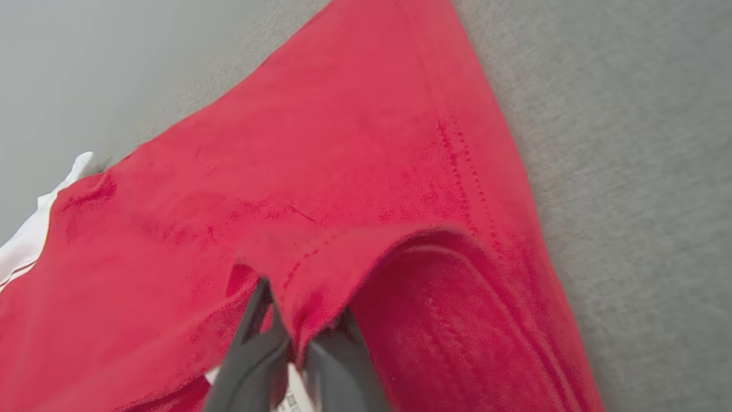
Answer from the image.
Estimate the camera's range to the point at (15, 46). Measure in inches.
20.9 inches
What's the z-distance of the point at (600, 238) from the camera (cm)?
11.6 centimeters
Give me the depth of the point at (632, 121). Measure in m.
0.126 meters
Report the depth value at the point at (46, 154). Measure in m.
0.682 meters
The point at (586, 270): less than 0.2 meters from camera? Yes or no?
yes
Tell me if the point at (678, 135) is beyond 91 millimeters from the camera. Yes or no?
yes
